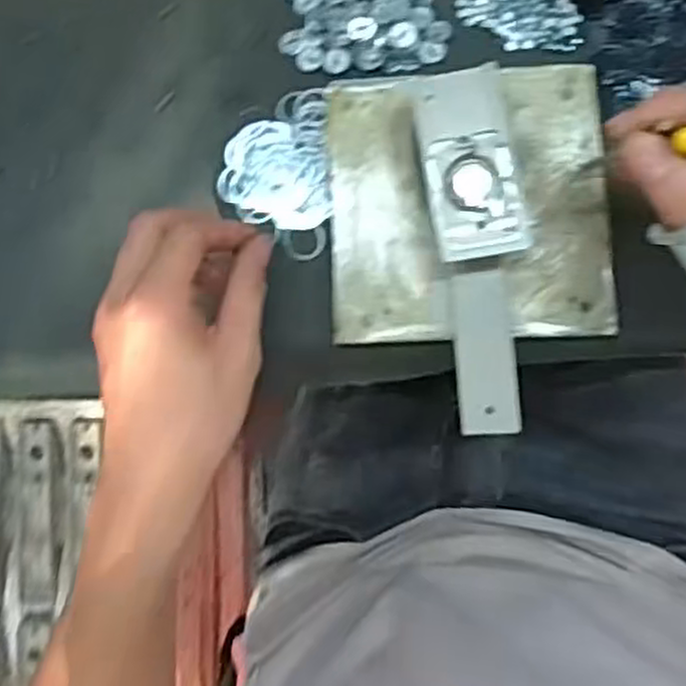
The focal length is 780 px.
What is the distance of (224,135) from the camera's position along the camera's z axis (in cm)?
46.6

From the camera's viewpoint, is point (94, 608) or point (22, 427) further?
point (22, 427)

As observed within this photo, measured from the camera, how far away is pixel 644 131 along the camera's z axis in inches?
11.06

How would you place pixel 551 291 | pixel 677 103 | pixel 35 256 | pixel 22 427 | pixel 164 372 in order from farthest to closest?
pixel 22 427, pixel 35 256, pixel 551 291, pixel 164 372, pixel 677 103

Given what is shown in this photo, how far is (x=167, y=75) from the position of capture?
0.466 meters

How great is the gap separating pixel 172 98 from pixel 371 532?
31.8cm

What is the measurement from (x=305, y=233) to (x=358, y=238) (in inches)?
1.52

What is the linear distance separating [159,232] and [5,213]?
153 millimetres

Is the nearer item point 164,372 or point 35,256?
point 164,372

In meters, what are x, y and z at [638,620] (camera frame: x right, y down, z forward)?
(0.165, 0.148, 0.488)

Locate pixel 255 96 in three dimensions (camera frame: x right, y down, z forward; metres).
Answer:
(-0.054, -0.152, 0.460)

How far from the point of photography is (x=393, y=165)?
0.431m

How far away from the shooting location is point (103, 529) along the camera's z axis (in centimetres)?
39.2

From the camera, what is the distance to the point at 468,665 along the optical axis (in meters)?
0.418

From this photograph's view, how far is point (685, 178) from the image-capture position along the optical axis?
11.06 inches

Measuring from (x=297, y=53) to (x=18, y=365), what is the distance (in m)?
0.258

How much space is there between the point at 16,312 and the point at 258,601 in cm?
26.5

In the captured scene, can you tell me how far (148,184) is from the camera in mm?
477

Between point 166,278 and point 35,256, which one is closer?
point 166,278

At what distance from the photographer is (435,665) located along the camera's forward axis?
0.432m

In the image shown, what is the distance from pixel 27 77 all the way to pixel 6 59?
0.062ft

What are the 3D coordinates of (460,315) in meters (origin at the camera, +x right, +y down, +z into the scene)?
(0.062, -0.018, 0.423)

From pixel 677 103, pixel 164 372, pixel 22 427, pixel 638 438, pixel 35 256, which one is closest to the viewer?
pixel 677 103
